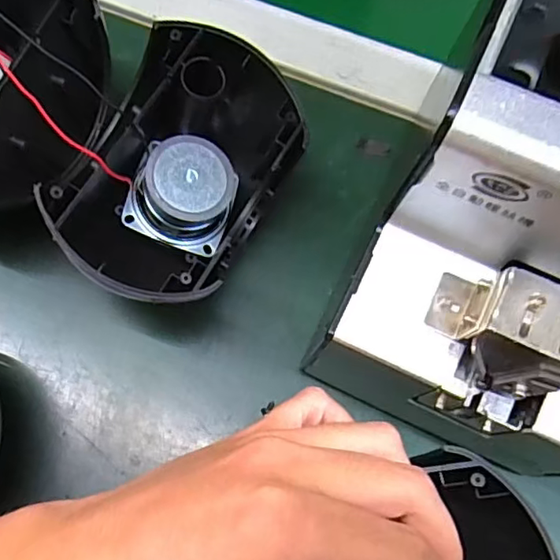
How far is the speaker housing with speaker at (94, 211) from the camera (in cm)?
28.2
